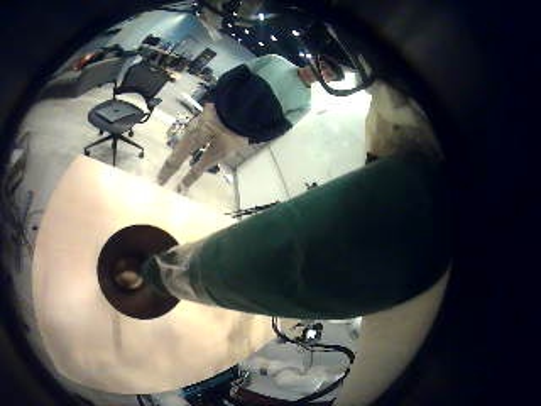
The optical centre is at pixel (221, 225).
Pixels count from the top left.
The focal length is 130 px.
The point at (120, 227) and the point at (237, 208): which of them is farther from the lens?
The point at (237, 208)
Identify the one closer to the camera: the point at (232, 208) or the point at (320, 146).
The point at (320, 146)
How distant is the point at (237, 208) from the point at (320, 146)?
153.9 cm
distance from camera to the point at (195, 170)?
118.0 cm
